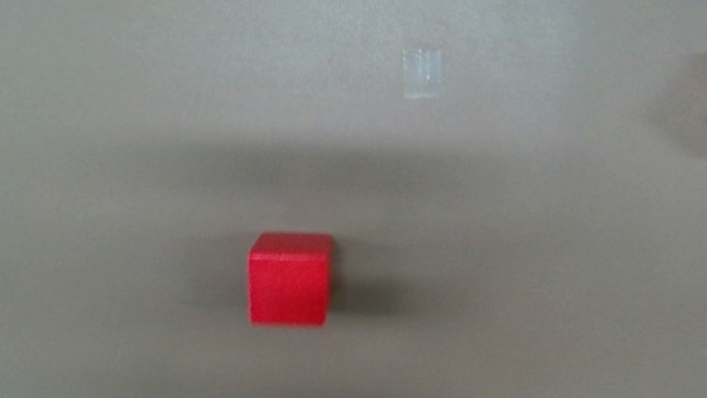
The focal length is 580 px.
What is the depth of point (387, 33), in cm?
36.5
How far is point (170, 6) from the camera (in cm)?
36.2
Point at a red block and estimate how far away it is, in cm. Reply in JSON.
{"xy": [288, 263], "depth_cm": 35.8}
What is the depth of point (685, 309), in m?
0.418
